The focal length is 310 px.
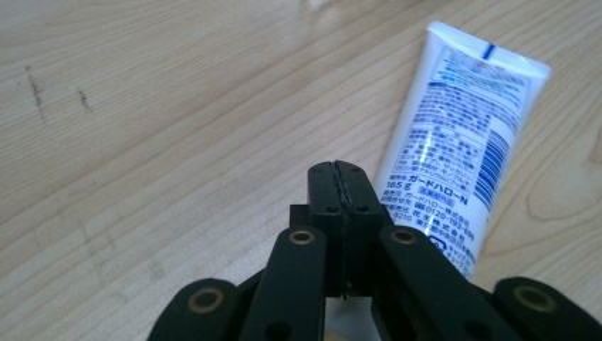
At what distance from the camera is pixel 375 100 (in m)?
0.155

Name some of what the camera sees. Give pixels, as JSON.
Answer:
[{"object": "tube", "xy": [456, 149]}]

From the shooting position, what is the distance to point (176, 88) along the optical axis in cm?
16.1

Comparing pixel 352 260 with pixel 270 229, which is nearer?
pixel 352 260

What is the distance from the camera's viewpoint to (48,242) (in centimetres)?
13.4

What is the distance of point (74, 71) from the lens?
0.167 m

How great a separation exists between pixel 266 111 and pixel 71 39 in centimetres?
12.5

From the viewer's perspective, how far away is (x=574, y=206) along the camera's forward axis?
0.436ft

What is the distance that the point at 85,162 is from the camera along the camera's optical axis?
147 mm

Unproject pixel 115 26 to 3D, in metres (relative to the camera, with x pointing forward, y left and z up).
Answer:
(0.178, 0.108, 0.084)

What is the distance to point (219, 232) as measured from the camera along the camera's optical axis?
133mm

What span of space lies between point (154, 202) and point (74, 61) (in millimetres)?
100

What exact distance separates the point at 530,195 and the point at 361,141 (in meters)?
0.078

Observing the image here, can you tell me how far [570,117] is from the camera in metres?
0.149

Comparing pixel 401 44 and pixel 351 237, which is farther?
pixel 401 44

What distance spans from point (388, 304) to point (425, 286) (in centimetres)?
1.7

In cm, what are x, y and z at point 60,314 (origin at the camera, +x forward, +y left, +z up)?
(12.3, 9.7, -5.8)

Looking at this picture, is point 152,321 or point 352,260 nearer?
point 352,260
